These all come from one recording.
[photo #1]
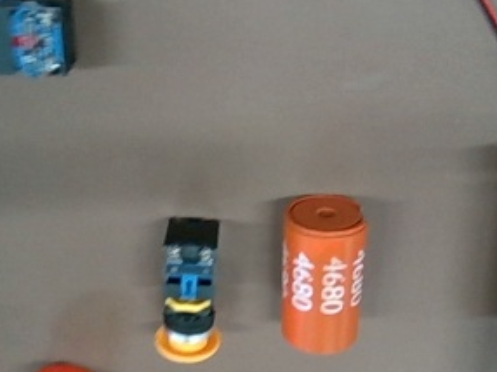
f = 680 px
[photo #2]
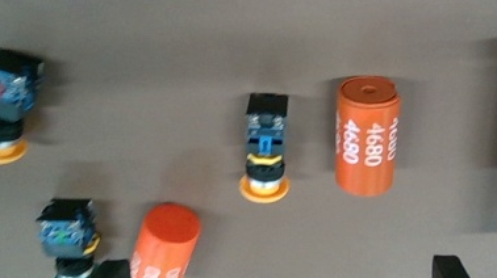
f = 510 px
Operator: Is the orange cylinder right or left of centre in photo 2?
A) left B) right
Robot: B)
